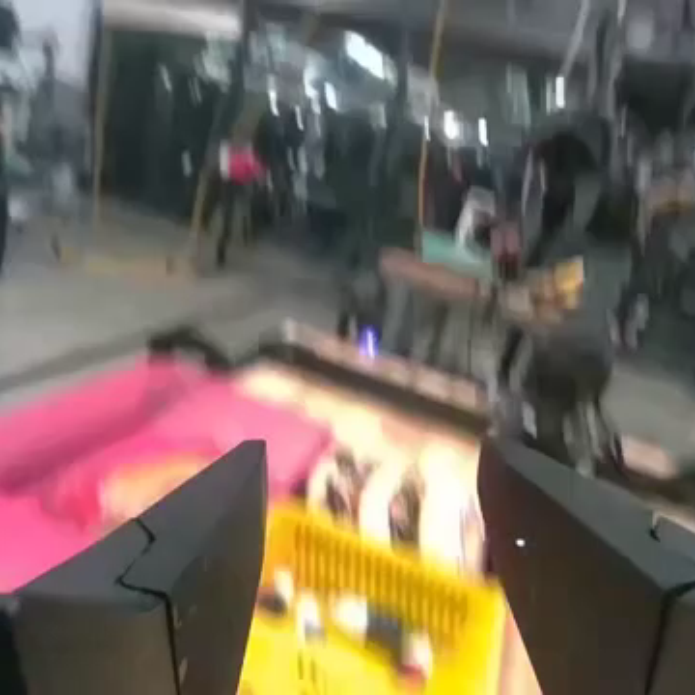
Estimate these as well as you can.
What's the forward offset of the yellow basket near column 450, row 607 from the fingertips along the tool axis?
214 millimetres or so.
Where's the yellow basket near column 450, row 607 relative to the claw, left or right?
I'm going with right.
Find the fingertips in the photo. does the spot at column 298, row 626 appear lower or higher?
The spot at column 298, row 626 is lower in the photo.
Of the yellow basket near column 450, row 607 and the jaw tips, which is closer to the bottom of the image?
The yellow basket near column 450, row 607 is closer to the bottom edge than the jaw tips.
